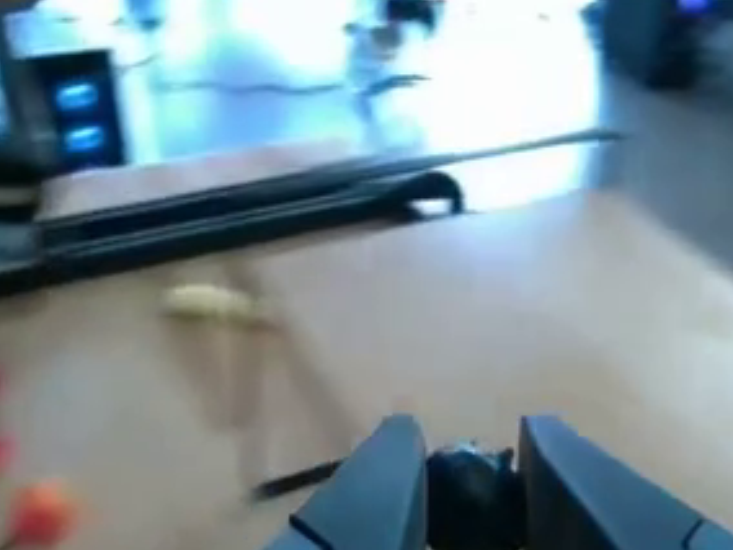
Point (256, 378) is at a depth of 53.5 centimetres.
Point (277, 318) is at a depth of 34.4 centimetres.
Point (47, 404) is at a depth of 51.3 centimetres.
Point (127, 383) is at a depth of 53.0 centimetres.
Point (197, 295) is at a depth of 59.7 centimetres.
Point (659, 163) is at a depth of 276.4 centimetres.
